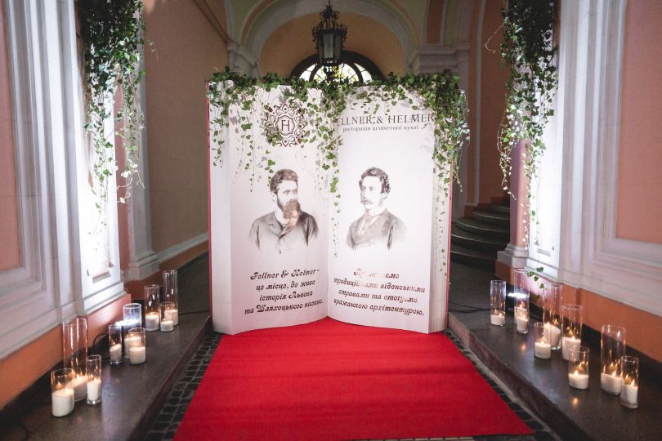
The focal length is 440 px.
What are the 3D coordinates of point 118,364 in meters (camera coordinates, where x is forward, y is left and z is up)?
(3.03, 1.46, -0.99)

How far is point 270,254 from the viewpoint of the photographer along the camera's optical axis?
4.00 meters

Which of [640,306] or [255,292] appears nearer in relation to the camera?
[640,306]

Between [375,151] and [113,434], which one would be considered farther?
[375,151]

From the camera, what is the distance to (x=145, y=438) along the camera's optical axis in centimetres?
243

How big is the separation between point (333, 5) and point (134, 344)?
925 cm

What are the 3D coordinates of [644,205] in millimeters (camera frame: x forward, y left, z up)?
(3033, -2162, 104)

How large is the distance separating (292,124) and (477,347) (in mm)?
2463

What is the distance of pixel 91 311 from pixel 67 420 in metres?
1.03

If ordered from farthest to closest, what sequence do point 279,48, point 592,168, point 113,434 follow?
point 279,48, point 592,168, point 113,434

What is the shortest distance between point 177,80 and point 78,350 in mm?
4497

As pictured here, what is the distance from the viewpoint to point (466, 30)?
336 inches

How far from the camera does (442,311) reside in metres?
4.08

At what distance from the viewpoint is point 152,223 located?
17.2 feet

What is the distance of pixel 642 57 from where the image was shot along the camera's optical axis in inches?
119

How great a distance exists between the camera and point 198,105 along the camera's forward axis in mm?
7203

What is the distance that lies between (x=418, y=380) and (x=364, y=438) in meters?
0.82

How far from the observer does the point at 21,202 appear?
2611mm

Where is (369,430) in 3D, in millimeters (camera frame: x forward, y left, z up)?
(2488, -220, -1191)

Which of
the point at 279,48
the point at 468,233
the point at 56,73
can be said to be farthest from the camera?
the point at 279,48

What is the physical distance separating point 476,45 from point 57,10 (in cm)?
744

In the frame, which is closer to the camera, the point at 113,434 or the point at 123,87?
the point at 113,434

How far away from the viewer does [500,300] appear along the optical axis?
384cm
